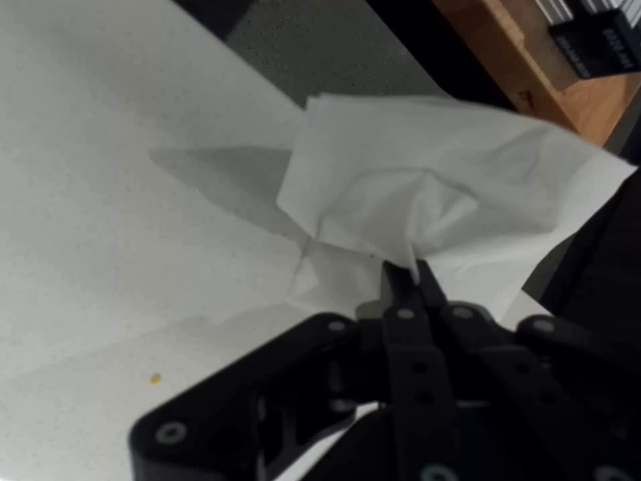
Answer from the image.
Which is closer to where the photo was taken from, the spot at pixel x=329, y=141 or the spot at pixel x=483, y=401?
spot at pixel x=483, y=401

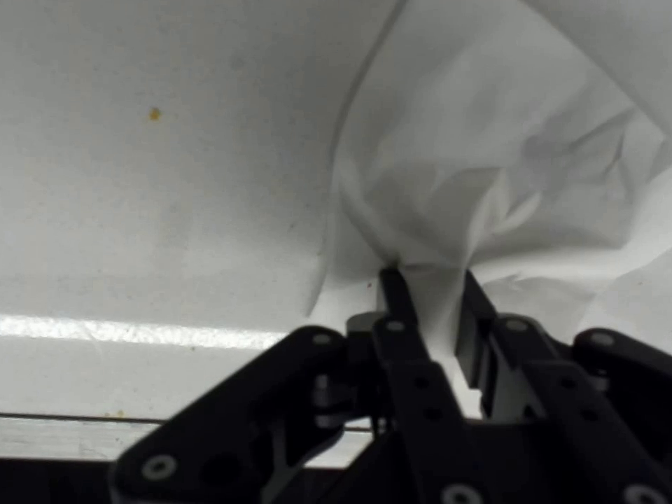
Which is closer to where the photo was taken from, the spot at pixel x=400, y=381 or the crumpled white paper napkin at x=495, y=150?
spot at pixel x=400, y=381

